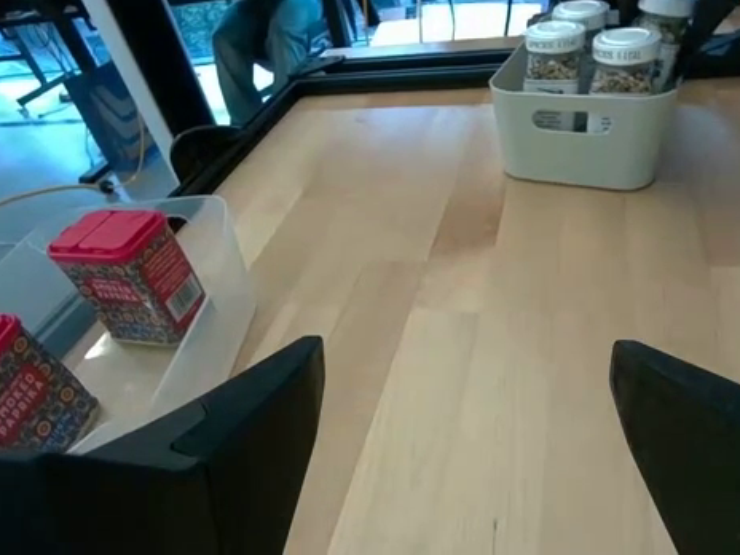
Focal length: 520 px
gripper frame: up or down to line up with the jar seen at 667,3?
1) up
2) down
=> 1
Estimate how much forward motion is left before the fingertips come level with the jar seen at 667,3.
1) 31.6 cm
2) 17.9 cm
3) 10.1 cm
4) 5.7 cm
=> 1
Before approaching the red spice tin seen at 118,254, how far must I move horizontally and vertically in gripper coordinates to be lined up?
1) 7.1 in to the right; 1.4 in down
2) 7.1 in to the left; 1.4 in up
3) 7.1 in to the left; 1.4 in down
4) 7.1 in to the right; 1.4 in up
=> 3
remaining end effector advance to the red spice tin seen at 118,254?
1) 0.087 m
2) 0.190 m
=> 2
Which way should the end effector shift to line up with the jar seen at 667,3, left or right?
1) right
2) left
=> 1
